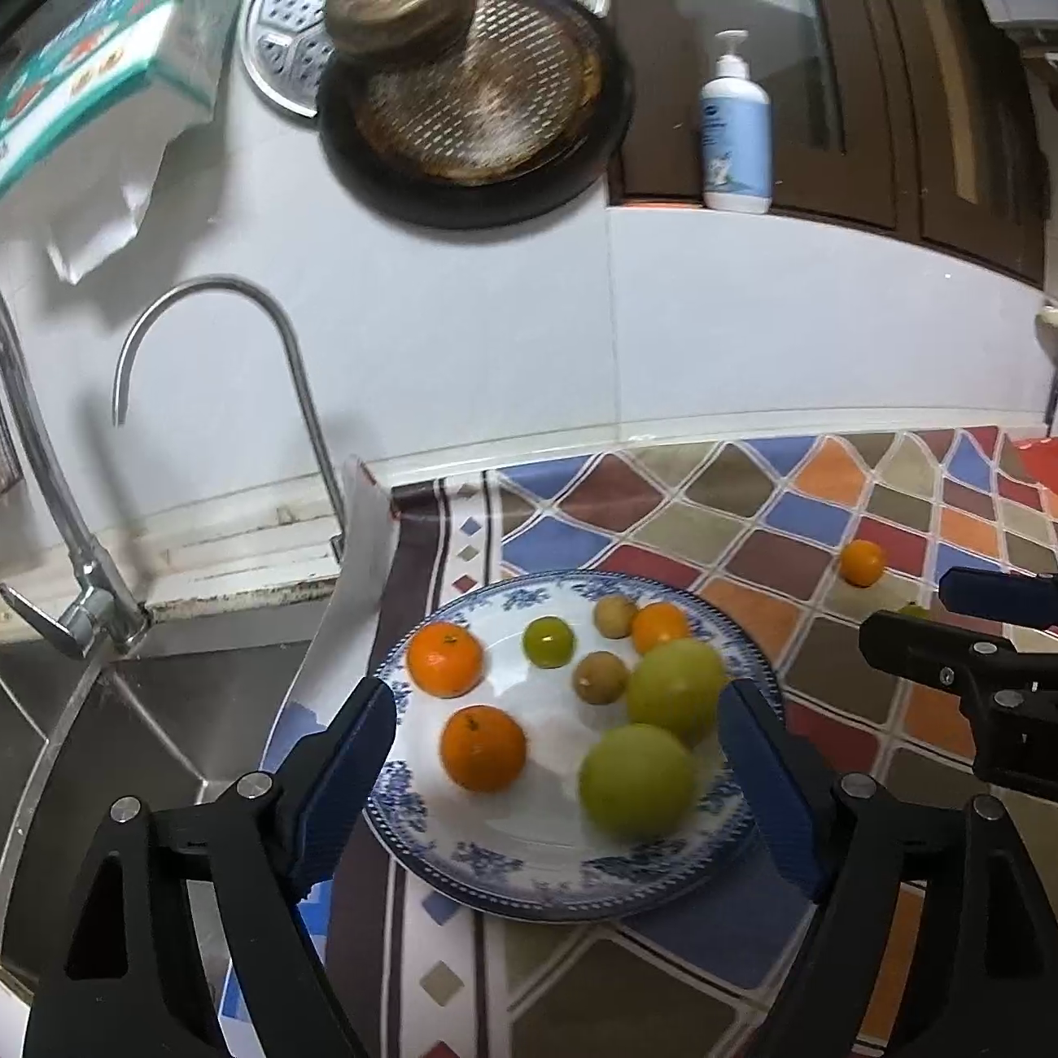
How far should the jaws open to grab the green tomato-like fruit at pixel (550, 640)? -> ~2.9 cm.
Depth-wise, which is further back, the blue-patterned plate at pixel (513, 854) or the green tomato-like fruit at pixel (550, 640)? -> The green tomato-like fruit.
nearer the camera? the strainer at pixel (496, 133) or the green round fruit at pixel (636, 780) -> The green round fruit.
